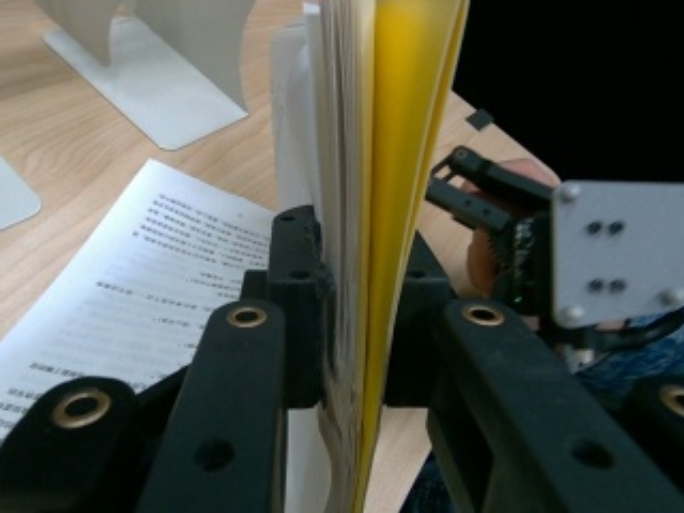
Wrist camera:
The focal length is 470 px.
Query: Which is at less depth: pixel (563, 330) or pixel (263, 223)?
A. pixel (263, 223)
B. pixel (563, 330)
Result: B
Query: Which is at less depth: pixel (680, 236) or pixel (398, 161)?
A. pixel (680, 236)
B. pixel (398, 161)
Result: B
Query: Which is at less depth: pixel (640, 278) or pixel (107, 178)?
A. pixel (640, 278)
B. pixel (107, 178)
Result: A
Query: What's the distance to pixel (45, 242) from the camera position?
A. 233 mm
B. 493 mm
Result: A
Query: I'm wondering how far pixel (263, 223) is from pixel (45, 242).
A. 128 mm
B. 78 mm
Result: A
